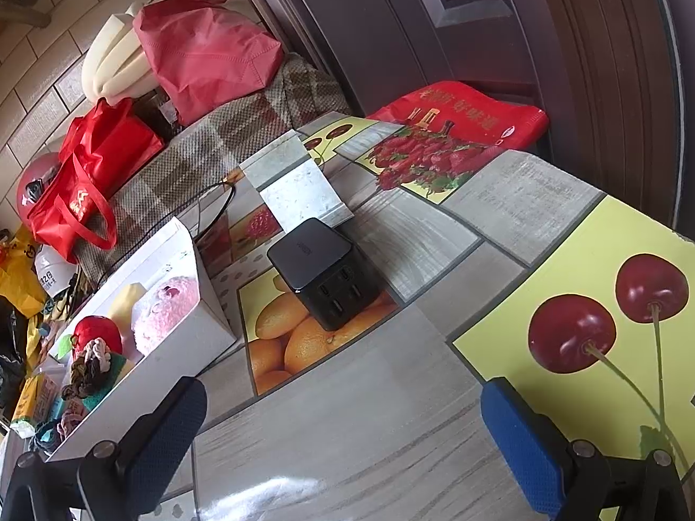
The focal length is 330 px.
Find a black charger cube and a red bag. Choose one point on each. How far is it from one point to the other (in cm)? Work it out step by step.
Black charger cube: at (325, 270), depth ≈ 16.7 cm
Red bag: at (209, 56), depth ≈ 48.5 cm
Offset in the image plane ≈ 50.1 cm
Depth offset = 48.5 - 16.7 = 31.8 cm
Distance = √(offset in the image plane² + depth offset²) = √(50.1² + 31.8²) = 59.3 cm
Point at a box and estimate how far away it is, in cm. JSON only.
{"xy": [201, 337], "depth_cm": 20.2}
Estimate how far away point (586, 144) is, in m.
0.242
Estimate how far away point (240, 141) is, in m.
0.594
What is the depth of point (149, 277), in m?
0.382
